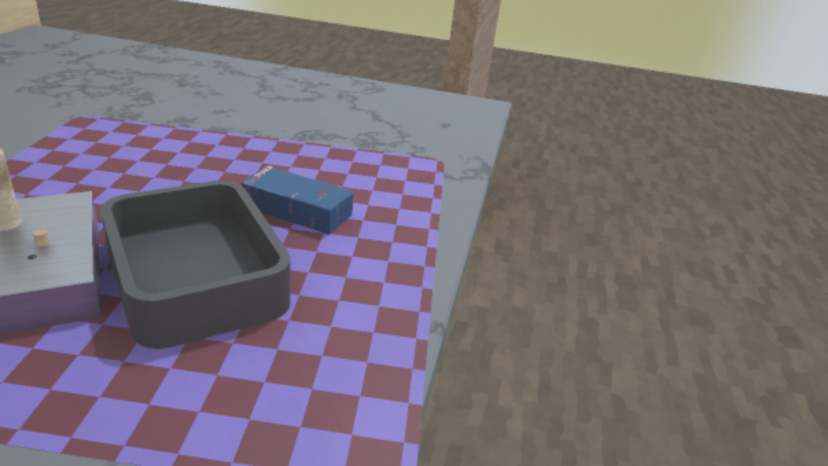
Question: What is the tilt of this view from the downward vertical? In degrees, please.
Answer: 59°

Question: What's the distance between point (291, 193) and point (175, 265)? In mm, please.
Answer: 106 millimetres

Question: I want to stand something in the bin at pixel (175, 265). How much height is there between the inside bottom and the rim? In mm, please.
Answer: 28 millimetres

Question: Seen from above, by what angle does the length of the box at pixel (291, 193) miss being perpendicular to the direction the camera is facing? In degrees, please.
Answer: 23°

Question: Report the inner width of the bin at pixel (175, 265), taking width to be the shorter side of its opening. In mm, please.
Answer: 83 millimetres

